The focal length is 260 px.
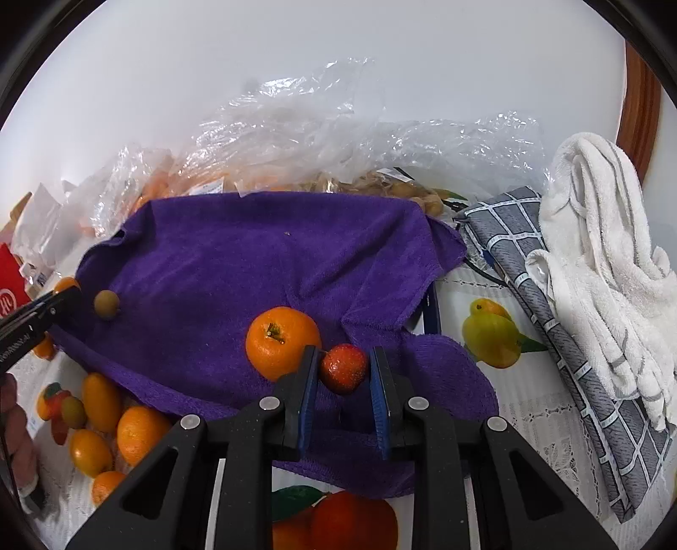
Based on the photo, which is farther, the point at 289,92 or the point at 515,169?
the point at 289,92

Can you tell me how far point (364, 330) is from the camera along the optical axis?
0.530 ft

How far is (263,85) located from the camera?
231 millimetres

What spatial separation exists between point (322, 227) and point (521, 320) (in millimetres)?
193

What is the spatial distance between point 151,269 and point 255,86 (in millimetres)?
258

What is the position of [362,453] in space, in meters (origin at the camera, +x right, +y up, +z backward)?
(0.008, -0.066, -0.088)

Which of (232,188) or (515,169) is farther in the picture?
(232,188)

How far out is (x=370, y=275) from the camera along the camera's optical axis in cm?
19.6

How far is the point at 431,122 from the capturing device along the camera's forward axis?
19.1 cm

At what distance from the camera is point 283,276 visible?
7.87 inches

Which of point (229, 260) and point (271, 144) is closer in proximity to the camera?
point (229, 260)

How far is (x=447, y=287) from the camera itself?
0.662 ft

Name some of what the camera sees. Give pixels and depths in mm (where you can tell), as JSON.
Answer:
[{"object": "grey checked cloth", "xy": [568, 350]}, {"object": "towel", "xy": [253, 262], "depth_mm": 213}, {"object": "mandarin", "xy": [281, 343], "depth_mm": 123}, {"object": "tan fruit", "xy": [107, 304]}, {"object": "small red strawberry-like fruit", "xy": [342, 369], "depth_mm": 105}]

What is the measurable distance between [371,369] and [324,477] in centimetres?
5.8

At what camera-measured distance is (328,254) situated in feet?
0.697

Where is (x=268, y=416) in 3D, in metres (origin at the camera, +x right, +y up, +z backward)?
(-0.022, -0.038, -0.070)

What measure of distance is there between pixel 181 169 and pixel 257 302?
0.226m

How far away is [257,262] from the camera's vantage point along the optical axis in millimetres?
214
